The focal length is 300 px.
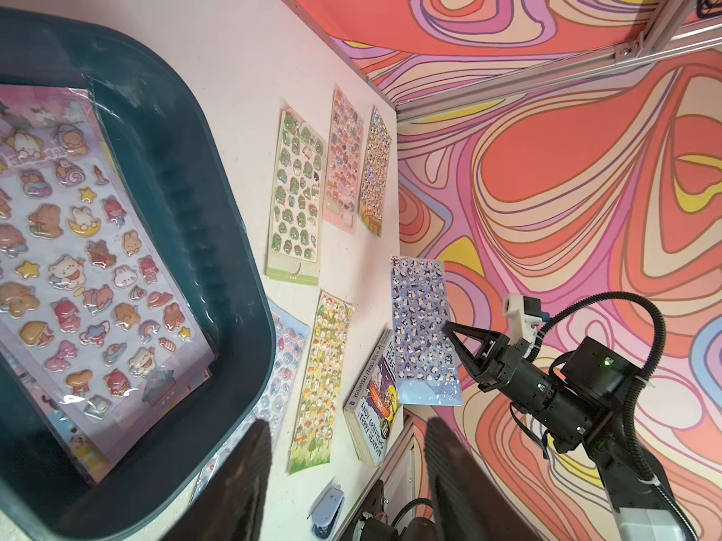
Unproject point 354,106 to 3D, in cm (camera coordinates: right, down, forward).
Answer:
(-1.3, -26.4, 51.3)

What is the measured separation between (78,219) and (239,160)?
0.15 meters

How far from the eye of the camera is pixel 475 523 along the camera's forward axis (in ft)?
0.21

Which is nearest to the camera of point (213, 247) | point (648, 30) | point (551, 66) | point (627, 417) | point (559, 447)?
point (213, 247)

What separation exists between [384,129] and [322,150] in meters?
0.25

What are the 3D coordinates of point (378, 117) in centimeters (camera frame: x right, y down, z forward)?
(3.2, -28.3, 59.4)

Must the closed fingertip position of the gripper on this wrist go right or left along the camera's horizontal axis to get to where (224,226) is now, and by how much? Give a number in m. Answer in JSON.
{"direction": "left", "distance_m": 0.102}

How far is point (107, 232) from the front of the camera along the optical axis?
19.8 centimetres

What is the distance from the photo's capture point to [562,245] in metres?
0.62

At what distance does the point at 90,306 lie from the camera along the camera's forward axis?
0.19 meters

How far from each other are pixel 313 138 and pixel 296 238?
13.7 centimetres

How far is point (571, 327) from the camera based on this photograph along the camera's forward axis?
630mm

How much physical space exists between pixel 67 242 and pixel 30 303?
0.04 metres

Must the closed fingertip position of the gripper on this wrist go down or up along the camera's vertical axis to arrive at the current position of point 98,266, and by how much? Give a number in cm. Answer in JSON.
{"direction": "up", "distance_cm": 5.2}

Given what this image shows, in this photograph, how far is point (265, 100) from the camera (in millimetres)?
333

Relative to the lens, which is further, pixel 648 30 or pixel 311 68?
pixel 648 30

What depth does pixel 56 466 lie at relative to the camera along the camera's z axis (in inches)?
6.89

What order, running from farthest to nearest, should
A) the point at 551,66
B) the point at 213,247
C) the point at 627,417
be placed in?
the point at 551,66 > the point at 627,417 > the point at 213,247

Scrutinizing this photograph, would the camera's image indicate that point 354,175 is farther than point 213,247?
Yes

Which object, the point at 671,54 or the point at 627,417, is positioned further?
the point at 671,54

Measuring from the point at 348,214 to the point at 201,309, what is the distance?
29.1 centimetres

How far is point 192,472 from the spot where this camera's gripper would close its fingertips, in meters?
0.16

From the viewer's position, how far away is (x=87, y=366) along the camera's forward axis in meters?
0.19

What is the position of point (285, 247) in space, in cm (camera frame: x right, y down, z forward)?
(-9.3, -2.7, 36.7)

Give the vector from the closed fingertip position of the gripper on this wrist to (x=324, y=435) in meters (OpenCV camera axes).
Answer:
(-0.050, 0.175, 0.344)

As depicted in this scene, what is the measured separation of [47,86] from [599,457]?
61.0cm

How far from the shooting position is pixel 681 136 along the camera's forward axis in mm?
535
